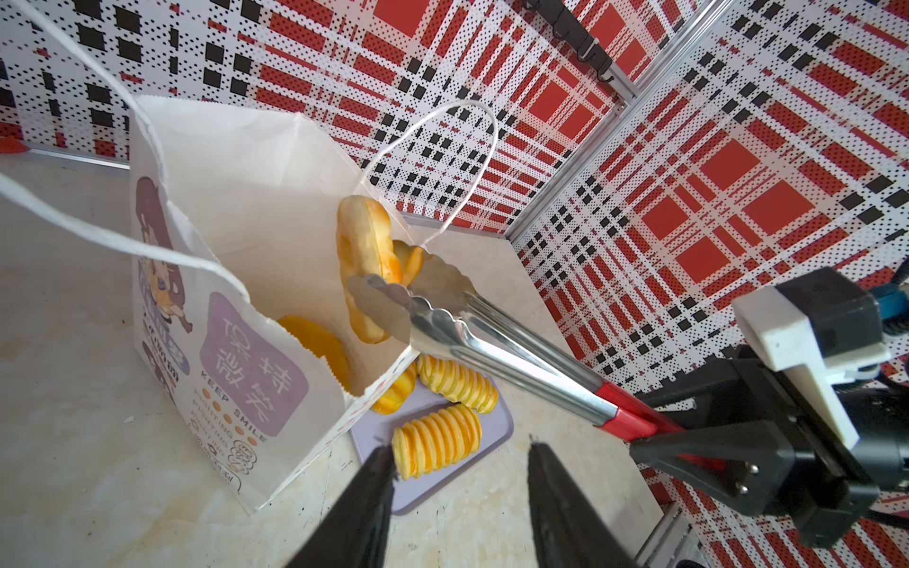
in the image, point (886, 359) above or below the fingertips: Above
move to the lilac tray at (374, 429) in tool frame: Left by 11.1 cm, then down by 26.3 cm, then forward by 23.3 cm
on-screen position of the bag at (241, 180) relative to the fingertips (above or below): Above
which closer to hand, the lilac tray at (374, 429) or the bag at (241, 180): The bag
